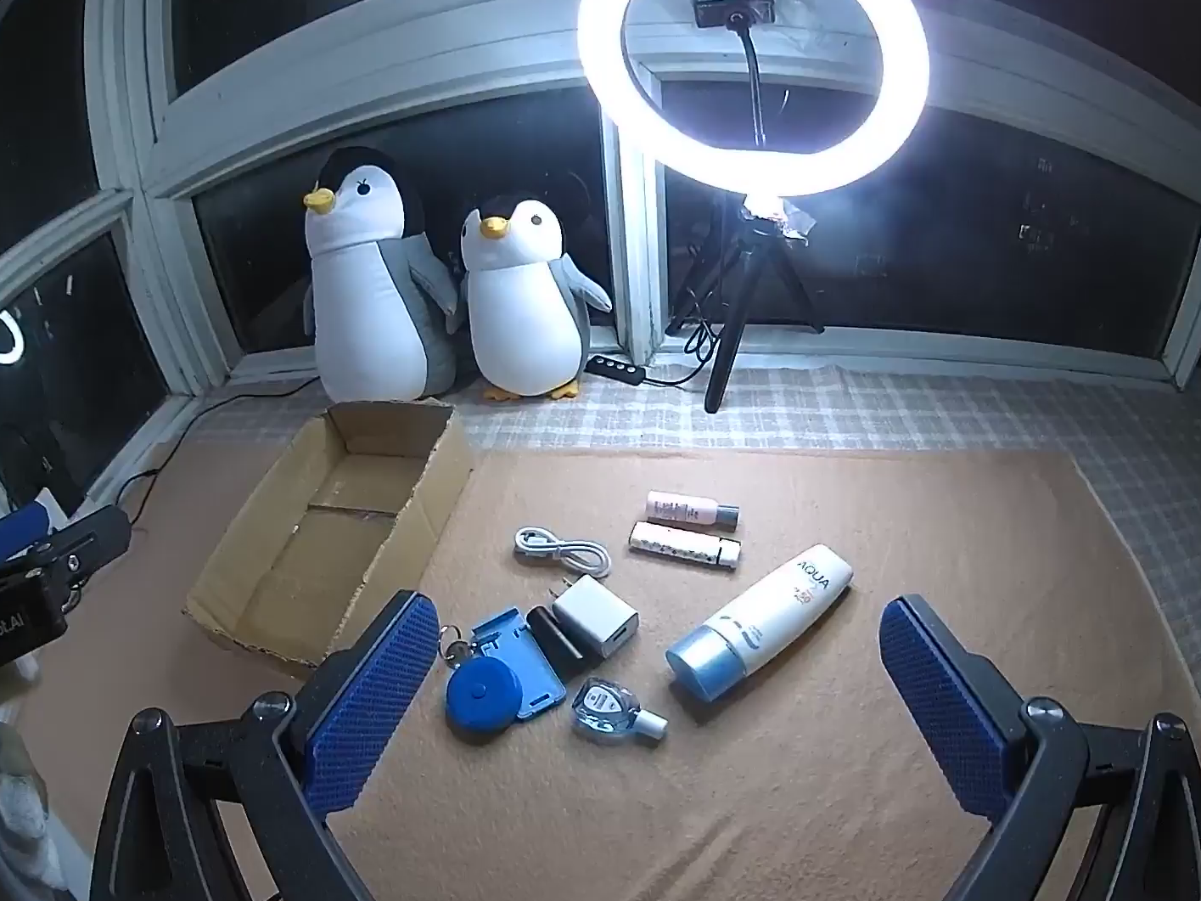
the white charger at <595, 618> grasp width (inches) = 2.0
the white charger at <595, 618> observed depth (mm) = 320
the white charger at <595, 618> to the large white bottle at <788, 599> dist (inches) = 4.9
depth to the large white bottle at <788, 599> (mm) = 320
